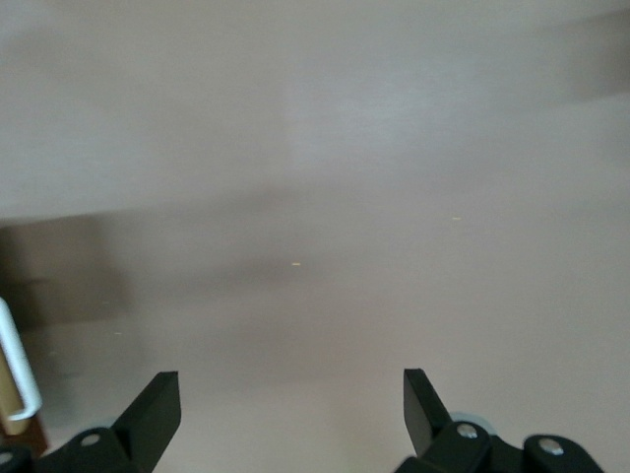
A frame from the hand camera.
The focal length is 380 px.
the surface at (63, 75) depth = 21 in.
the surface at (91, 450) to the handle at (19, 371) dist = 20 in.
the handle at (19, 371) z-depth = 19 in.
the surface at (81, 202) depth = 22 in.
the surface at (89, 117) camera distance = 21 in.
